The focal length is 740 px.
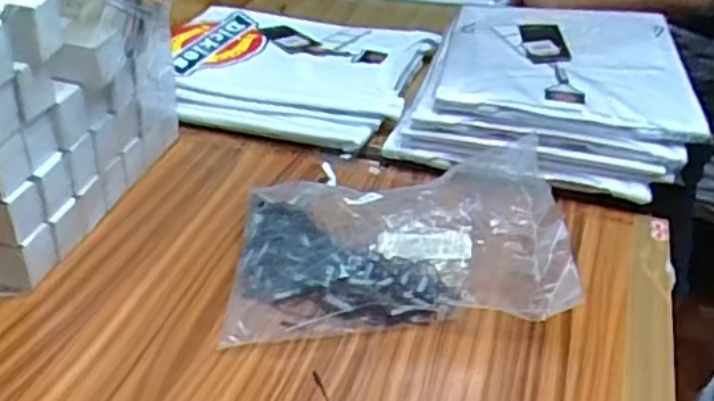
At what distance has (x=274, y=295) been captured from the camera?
609 millimetres

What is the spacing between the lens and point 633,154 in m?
0.717

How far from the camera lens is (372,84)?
0.885 metres

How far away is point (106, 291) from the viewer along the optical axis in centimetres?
62.5

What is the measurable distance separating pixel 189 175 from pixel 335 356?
298mm

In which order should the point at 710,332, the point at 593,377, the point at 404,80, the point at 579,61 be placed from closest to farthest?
the point at 593,377 < the point at 579,61 < the point at 404,80 < the point at 710,332

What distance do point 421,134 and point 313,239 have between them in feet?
0.626

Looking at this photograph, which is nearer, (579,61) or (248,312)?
(248,312)

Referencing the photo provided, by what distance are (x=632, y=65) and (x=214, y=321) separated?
555mm

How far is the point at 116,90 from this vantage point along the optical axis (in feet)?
2.222

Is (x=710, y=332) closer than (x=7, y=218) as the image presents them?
No

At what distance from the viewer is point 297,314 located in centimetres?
59.7

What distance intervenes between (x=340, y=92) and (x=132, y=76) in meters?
0.238

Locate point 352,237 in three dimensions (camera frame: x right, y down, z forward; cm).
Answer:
(-0.4, 3.2, 65.2)

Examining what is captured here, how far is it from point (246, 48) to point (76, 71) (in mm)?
350

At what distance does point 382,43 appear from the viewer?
100.8cm

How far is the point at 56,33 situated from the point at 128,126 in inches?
5.91

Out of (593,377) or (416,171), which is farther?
(416,171)

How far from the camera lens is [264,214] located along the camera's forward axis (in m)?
0.648

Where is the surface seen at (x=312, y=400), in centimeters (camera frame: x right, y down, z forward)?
(-3.1, 14.1, 52.5)

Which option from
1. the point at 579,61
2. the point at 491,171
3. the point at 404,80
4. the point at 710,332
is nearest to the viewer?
the point at 491,171

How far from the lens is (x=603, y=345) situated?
583mm

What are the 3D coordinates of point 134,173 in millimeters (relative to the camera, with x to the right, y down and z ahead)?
(-221, -27, 739)
